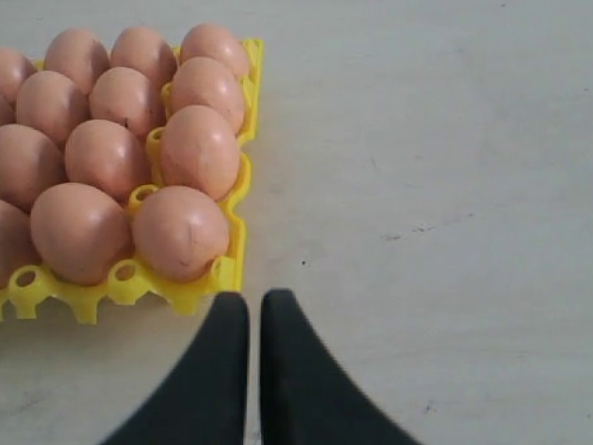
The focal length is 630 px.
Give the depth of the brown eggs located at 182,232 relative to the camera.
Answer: 281 millimetres
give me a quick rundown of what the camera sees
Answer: A yellow tray filled with brown eggs sits at the left, partly cut off by the edge of the view. The rest of the pale, lightly marked surface is mostly clear. Two gripper fingers come in from the bottom with nothing visible between them.
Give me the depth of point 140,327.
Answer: 321 millimetres
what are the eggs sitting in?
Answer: a yellow tray
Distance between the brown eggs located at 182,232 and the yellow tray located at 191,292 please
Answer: 30 millimetres
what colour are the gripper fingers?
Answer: They're dark, close to black.
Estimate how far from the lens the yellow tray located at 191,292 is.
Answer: 292 millimetres
